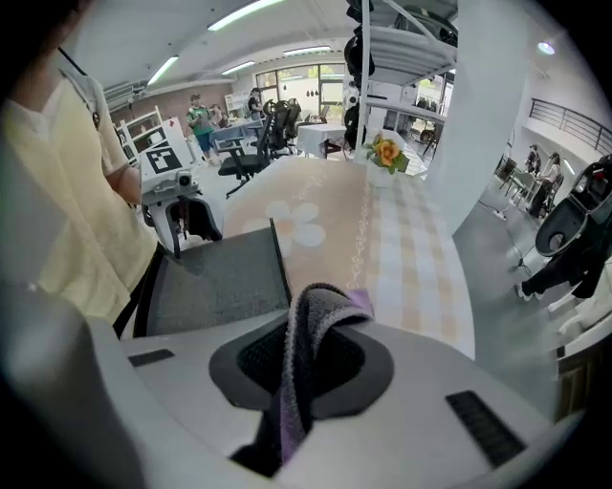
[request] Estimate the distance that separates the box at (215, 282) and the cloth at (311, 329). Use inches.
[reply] 5 inches.
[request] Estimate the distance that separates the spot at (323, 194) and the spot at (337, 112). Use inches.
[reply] 197 inches.
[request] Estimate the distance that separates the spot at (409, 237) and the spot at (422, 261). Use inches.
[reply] 2 inches.
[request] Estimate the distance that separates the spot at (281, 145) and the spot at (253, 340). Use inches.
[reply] 107 inches.
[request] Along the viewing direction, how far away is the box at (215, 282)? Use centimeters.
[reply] 15 centimeters.
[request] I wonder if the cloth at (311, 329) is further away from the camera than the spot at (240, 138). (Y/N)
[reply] N.
